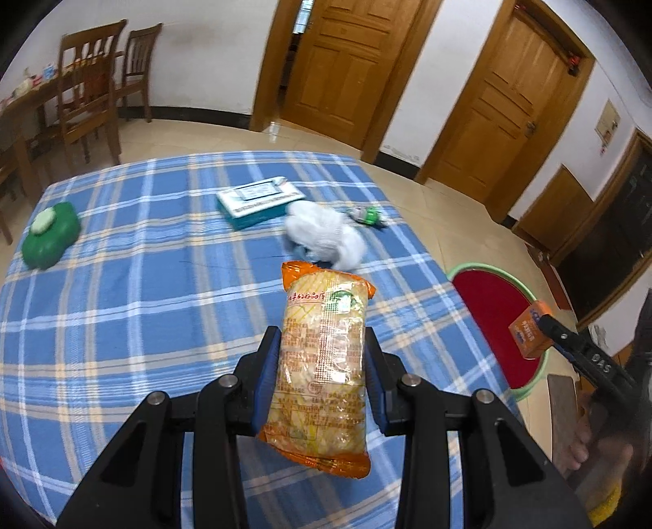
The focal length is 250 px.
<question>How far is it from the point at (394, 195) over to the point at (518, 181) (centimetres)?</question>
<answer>Looks like 128.6 centimetres.</answer>
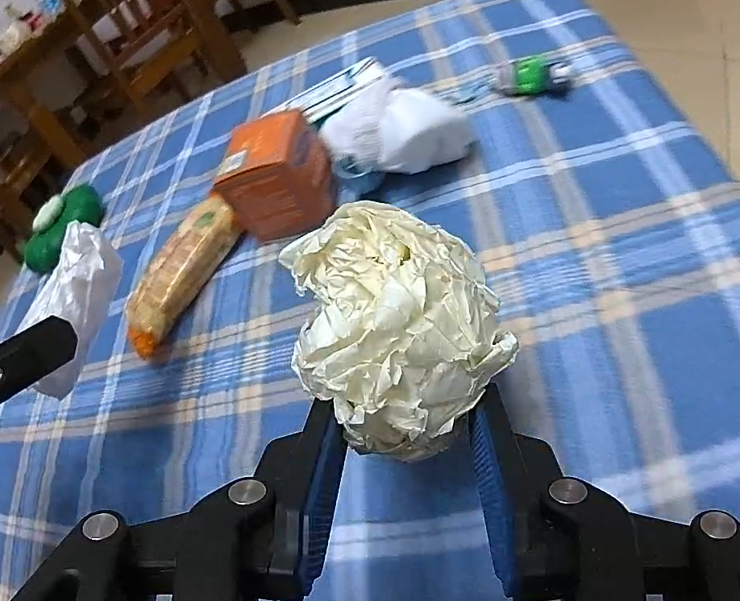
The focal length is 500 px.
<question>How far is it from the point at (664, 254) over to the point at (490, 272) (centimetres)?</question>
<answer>Looks like 7.1 centimetres.</answer>
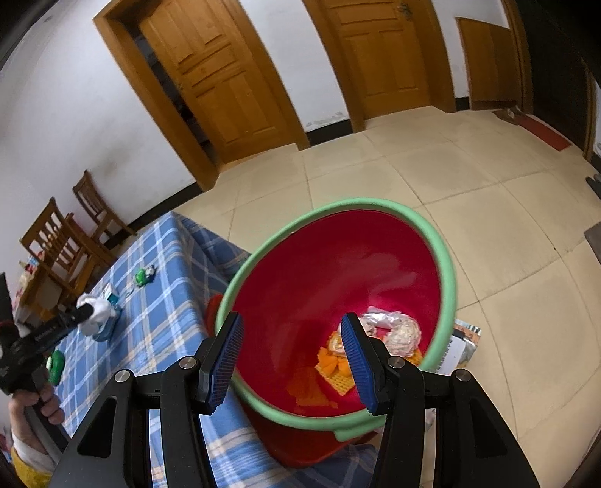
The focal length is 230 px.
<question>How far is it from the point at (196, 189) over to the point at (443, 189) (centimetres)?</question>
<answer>Looks like 186.1 centimetres.</answer>
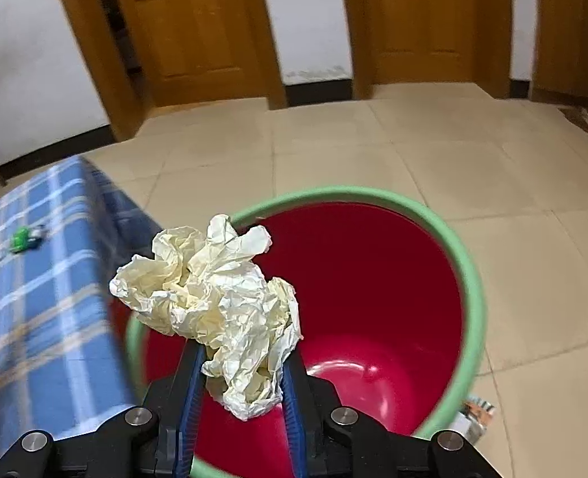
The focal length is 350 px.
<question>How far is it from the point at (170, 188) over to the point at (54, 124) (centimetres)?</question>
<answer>Looks like 108.4 centimetres.</answer>
